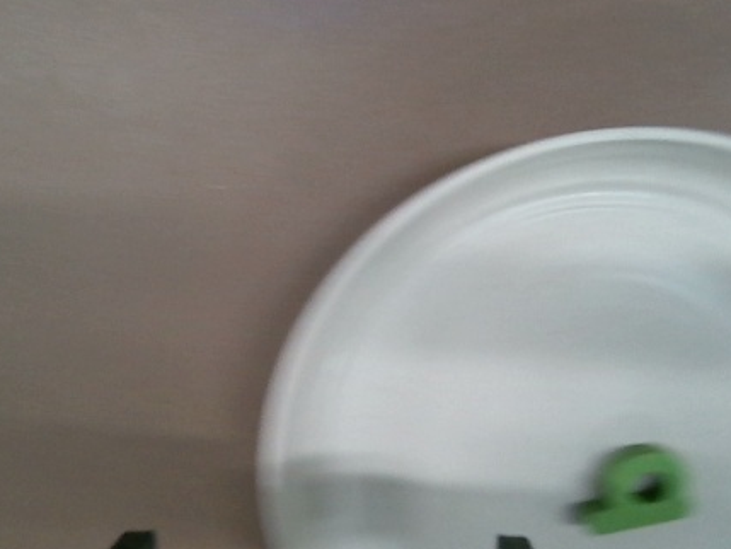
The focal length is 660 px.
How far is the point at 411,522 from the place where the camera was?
0.205 metres

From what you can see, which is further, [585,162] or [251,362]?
[251,362]

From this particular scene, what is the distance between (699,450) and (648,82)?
0.110 m

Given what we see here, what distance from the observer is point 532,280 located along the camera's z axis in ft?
0.630

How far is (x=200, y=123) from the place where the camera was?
199 millimetres

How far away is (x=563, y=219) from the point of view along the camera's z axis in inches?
7.31

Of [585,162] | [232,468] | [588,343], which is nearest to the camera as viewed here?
[585,162]

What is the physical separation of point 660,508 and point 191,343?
15.4 cm

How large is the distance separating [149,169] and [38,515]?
4.99 inches

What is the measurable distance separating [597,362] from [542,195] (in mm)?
54

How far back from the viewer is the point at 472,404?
19.9 centimetres

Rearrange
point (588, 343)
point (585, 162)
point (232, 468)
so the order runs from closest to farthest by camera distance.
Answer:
point (585, 162)
point (588, 343)
point (232, 468)

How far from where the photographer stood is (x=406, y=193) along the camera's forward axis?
0.646 feet

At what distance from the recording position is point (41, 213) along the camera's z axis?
0.207m

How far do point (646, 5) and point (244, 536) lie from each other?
8.03 inches

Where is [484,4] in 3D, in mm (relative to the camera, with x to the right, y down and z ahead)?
(33, -75, 188)

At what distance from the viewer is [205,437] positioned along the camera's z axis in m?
0.214

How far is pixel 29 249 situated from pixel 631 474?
19.9cm

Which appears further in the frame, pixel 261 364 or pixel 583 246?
pixel 261 364

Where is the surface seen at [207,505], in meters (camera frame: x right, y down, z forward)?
(-0.053, 0.078, 0.218)

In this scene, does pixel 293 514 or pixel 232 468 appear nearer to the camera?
pixel 293 514

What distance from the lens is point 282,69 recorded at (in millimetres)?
195

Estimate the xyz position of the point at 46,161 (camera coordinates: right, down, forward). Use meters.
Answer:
(-0.097, -0.034, 0.205)
